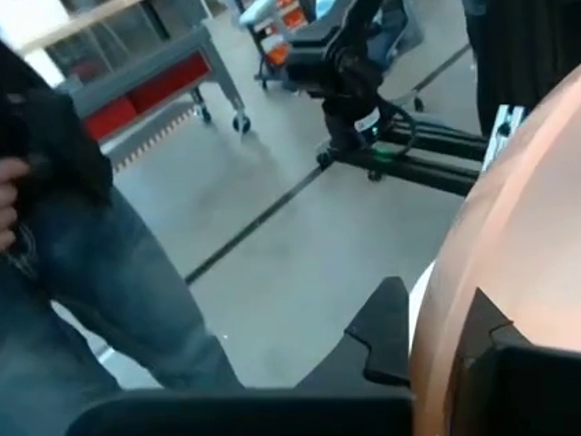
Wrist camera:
**Say the depth of the person seen at <28, 234>.
[A] 112.5 cm
[B] 62.4 cm
[C] 203.1 cm
[D] 34.6 cm**
B

**Which has more distance from the camera: the spot at <17, 363> or the spot at <252, 80>?
[A] the spot at <17, 363>
[B] the spot at <252, 80>**
B

**Give the depth of the spot at <201, 158> relative to the camera.
[A] 609.4 cm
[B] 1260.1 cm
[C] 294.8 cm**
C

**Distance from camera: which is greater, the spot at <530, 35> or the spot at <124, 19>?
[A] the spot at <530, 35>
[B] the spot at <124, 19>**
B

**Tell me which of the spot at <379, 164> and the spot at <422, 200> sits nearer to the lens.
[A] the spot at <379, 164>
[B] the spot at <422, 200>**
A

